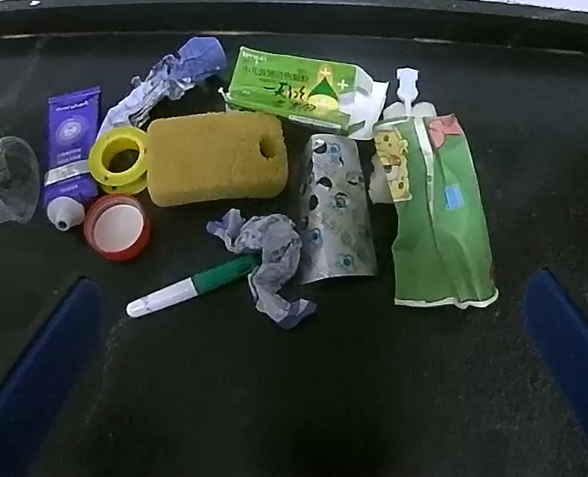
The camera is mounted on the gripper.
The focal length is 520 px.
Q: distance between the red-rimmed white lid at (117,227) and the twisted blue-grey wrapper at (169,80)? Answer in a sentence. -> The segment joining the red-rimmed white lid at (117,227) and the twisted blue-grey wrapper at (169,80) has a length of 13.5 centimetres.
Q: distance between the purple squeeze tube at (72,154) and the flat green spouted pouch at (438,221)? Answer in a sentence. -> The segment joining the purple squeeze tube at (72,154) and the flat green spouted pouch at (438,221) has a length of 29.7 centimetres.
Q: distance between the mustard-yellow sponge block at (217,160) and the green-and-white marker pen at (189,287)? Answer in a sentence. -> The segment joining the mustard-yellow sponge block at (217,160) and the green-and-white marker pen at (189,287) has a length of 9.5 centimetres.
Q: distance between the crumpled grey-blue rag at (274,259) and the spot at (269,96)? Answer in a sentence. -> The segment joining the crumpled grey-blue rag at (274,259) and the spot at (269,96) has a length of 14.2 centimetres.
